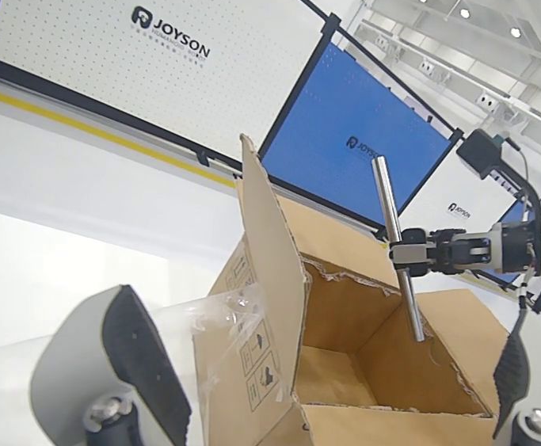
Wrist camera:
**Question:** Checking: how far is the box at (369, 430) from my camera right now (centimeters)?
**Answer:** 27.5 centimeters

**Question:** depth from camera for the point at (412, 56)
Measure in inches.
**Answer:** 267.0 inches

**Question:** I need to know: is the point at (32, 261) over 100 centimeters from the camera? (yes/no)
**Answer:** no

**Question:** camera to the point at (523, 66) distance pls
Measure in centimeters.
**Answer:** 624.8 centimeters

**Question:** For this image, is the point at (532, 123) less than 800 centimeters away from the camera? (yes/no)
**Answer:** yes

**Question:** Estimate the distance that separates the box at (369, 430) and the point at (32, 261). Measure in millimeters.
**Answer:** 433 millimeters

